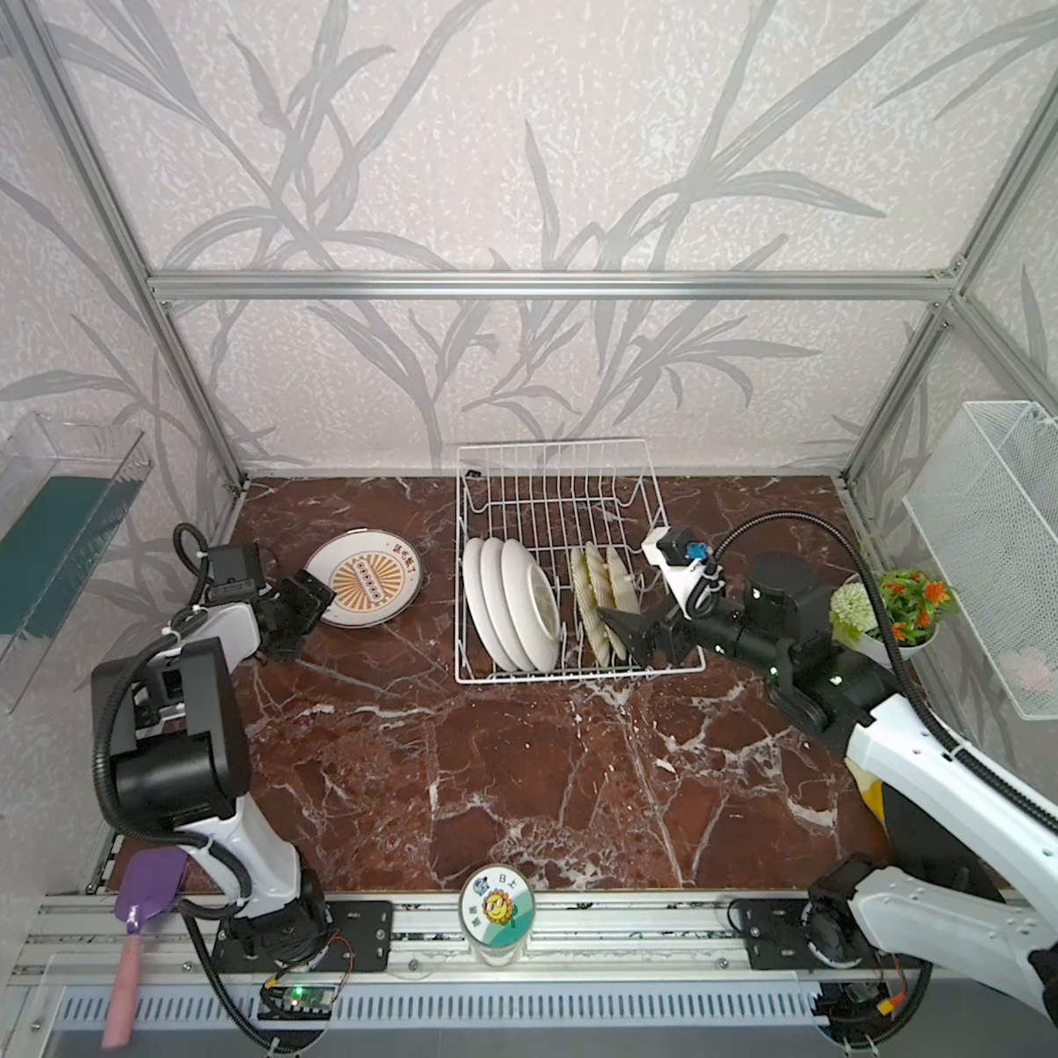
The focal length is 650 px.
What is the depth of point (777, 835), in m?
0.83
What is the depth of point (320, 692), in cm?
95.5
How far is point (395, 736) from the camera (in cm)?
91.3
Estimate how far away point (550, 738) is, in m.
0.91
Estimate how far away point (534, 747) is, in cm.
90.2
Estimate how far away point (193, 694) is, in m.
0.50
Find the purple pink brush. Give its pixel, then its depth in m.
(155, 875), 0.799 m
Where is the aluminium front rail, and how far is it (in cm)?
(49, 931), 76.5 cm
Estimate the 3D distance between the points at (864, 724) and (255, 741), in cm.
76.7
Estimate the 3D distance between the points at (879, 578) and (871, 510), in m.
0.39
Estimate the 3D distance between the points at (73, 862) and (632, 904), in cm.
71.1
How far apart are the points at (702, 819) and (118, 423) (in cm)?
97.3
